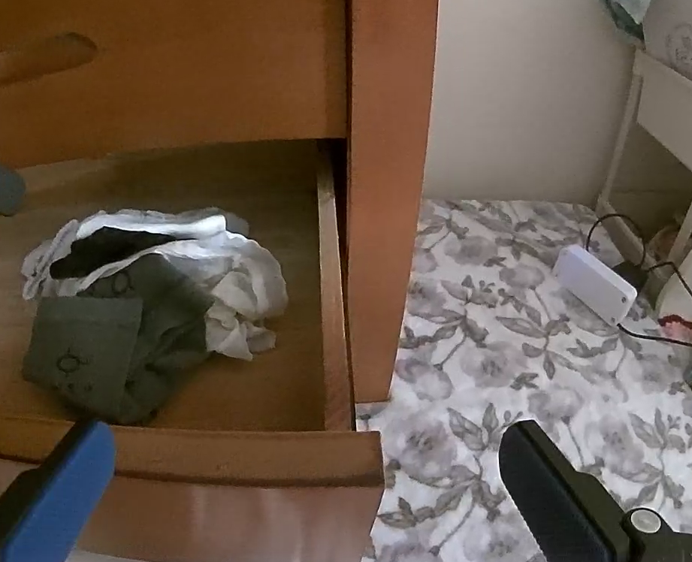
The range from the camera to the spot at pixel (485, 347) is 19 in.
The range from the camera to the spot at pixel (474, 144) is 26 in.
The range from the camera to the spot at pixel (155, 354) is 9 in.
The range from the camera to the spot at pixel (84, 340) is 9 in.
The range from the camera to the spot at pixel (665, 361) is 19 in.
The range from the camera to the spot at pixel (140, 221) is 10 in.
